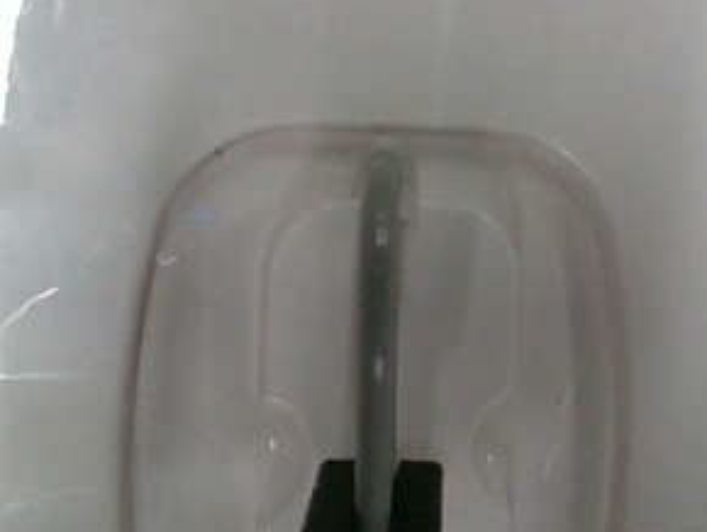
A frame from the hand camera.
[request] Determine whether the point at (x=552, y=359) is positioned at a distance of less than 29 cm from the camera.
[reply] Yes.
[request] Does the thin upright handle lie beyond 39 cm of the camera?
[reply] No.
[request] Tell me the distance from the viewpoint to the point at (x=452, y=86). Answer in centimeters.
[reply] 19.4 cm.
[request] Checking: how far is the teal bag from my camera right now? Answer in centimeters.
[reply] This photo doesn't show any teal bag.
